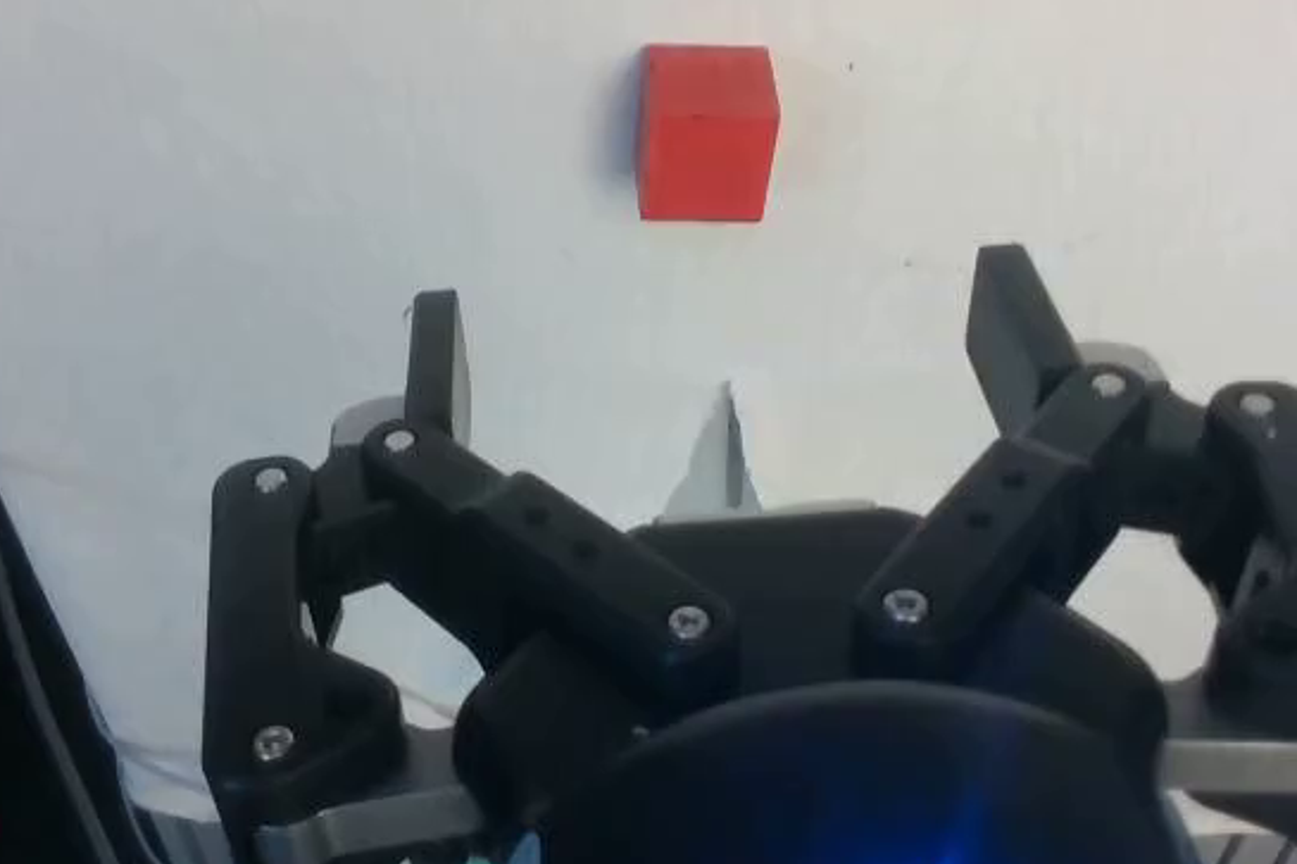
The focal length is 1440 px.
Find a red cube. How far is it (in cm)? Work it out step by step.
Location: (707, 132)
Opposite edges: (705, 219), (710, 45)
Size in the image = sqrt((710 - 705)^2 + (219 - 45)^2) = 174 px
Actual size: about 6.7 cm
Distance = focal length * actual size / size in the image = 1440 * 6.7 / 174 = 55.4 cm
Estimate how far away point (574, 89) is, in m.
0.587
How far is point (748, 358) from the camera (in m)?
0.687
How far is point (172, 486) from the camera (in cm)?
74.9
